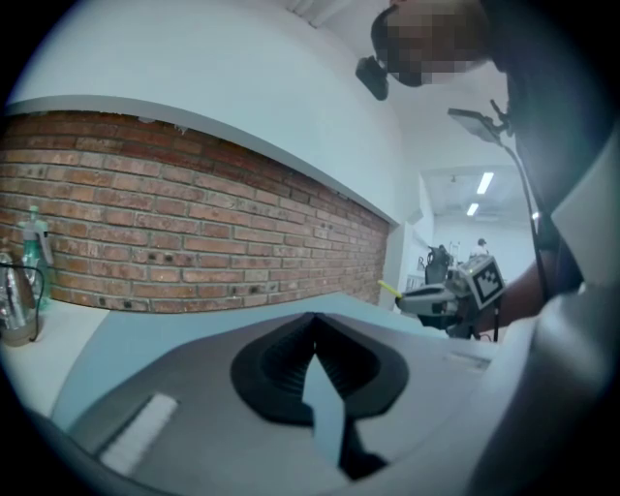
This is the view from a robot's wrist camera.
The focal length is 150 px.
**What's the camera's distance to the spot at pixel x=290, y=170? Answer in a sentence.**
Along the camera's viewing axis, the spot at pixel x=290, y=170 is 66 centimeters out.

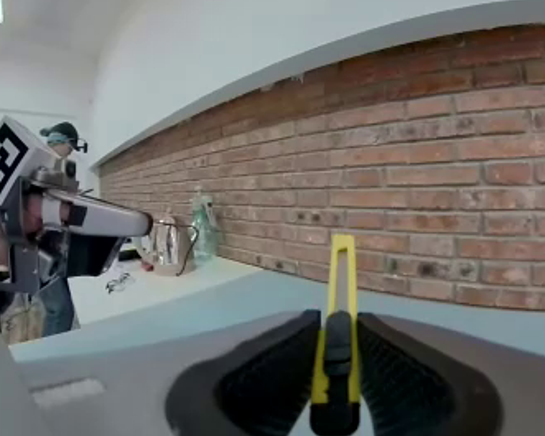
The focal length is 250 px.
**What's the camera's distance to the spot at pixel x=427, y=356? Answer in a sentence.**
Along the camera's viewing axis, the spot at pixel x=427, y=356 is 6 centimeters out.

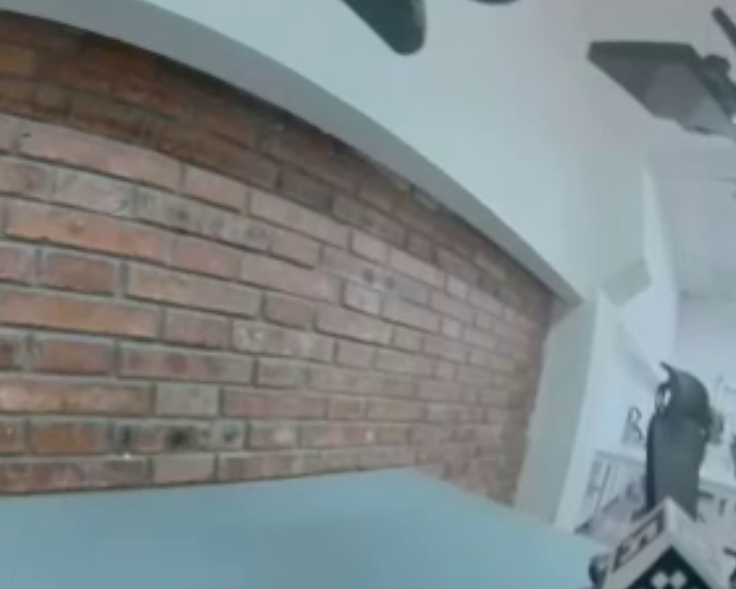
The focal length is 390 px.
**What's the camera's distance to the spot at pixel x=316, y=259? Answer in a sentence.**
Along the camera's viewing axis, the spot at pixel x=316, y=259 is 76 centimeters out.

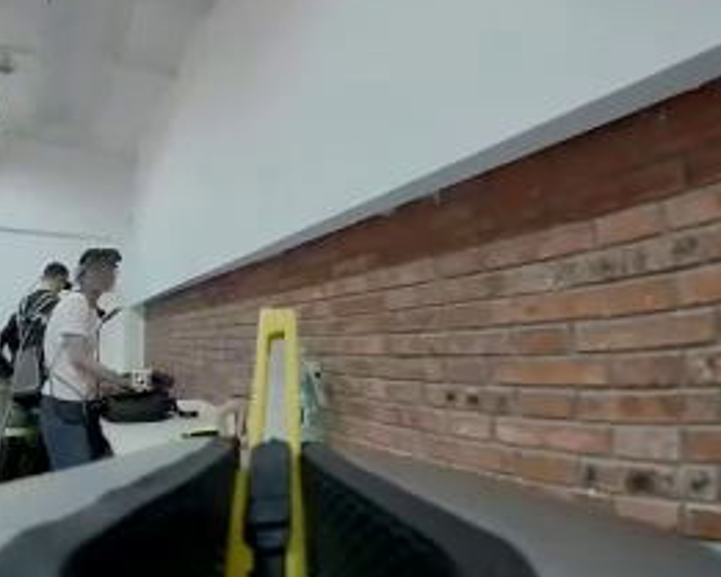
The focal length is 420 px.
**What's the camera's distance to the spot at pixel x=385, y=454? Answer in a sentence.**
Along the camera's viewing axis, the spot at pixel x=385, y=454 is 105 centimeters out.

